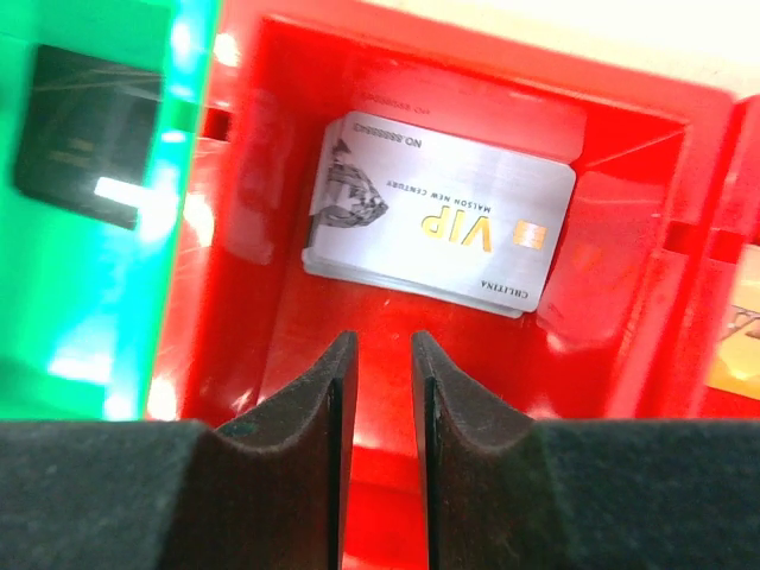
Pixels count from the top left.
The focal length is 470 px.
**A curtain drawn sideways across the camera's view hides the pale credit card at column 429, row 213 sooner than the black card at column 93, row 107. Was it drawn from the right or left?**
Right.

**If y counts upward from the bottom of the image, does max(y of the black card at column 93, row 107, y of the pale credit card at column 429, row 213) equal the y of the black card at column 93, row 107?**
Yes.

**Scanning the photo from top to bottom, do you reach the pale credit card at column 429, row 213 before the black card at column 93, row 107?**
No.

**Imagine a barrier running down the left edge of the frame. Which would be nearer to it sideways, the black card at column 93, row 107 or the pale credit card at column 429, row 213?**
The black card.

